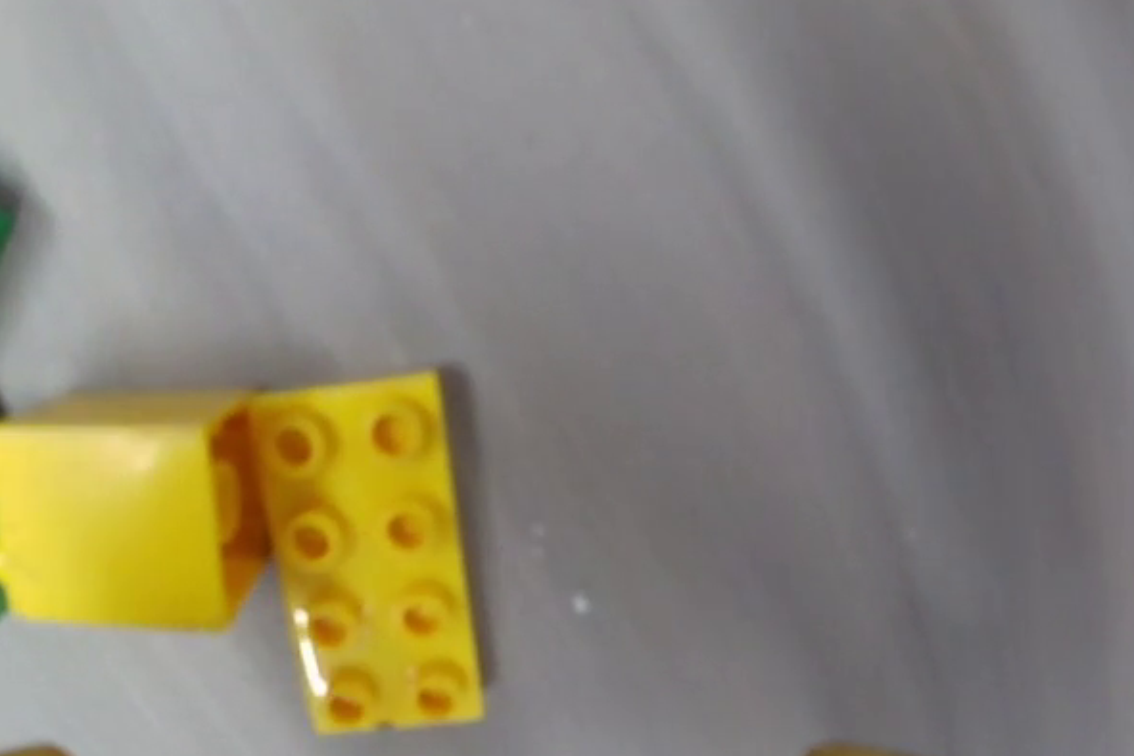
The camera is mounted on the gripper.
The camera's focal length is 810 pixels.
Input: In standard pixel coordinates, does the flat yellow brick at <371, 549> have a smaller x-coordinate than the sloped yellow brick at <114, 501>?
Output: no
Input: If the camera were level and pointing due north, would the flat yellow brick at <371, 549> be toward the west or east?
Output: west
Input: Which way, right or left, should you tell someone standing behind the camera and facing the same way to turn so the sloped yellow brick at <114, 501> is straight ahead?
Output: left
